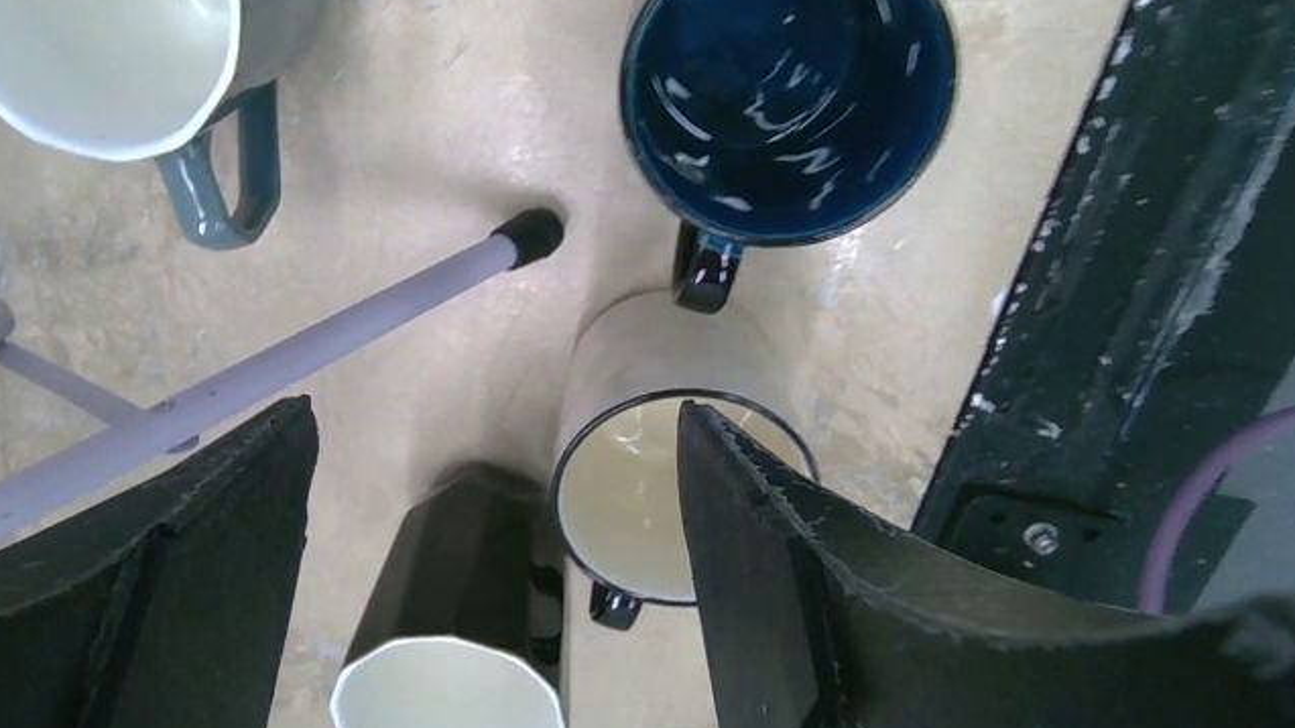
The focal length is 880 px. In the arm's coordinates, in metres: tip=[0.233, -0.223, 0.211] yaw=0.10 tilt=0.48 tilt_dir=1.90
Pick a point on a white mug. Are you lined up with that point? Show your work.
White mug: pixel (663, 354)
Going straight down, the gripper lands at: (579, 150)
Error right in the picture ≈ 0.034 m
Error up in the picture ≈ -0.055 m
Picture right, in the arm's axes = (cos(yaw), sin(yaw)) = (cos(0.10), sin(0.10)) = (0.995, 0.100)
Picture up, in the arm's axes = (-sin(yaw), cos(yaw)) = (-0.100, 0.995)
Move = error right × picture right + error up × picture up = 0.034 × (0.995, 0.100) + (-0.055) × (-0.100, 0.995) = (0.039, -0.051) m
Goal = tip + move = (0.233, -0.223) + (0.039, -0.051) = (0.272, -0.274) m
Length of the move = √(0.039² + (-0.051)²) = 0.064 m
Lined up (within 0.02 m)? 0.064 ≥ 0.02, so no
